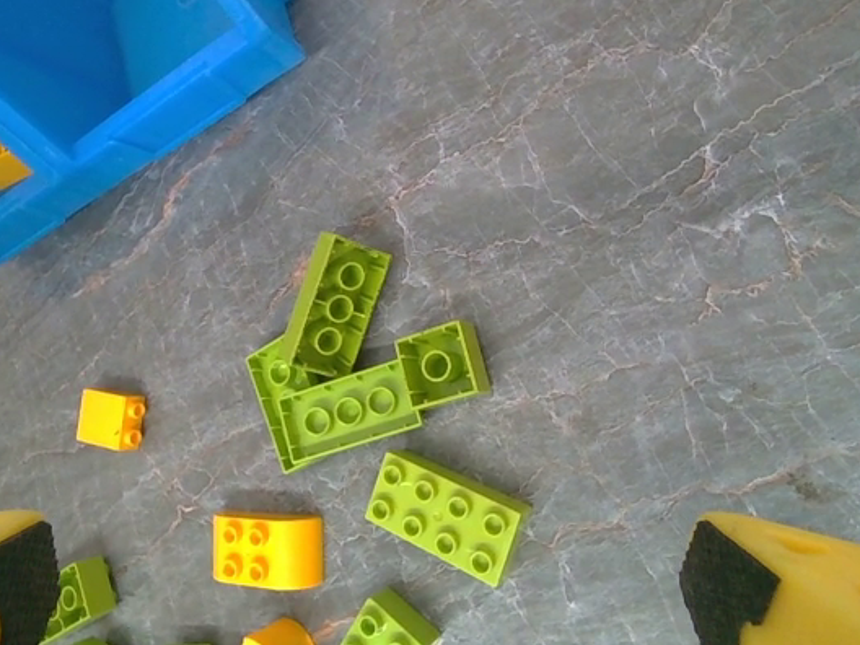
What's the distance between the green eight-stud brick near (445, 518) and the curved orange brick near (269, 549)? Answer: 9.4 centimeters
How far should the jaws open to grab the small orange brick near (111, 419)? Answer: 4.1 centimeters
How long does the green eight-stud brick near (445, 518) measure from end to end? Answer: 6.5 centimeters
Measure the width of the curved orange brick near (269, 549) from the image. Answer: 3.4 centimeters
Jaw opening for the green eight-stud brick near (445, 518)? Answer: 3.4 centimeters
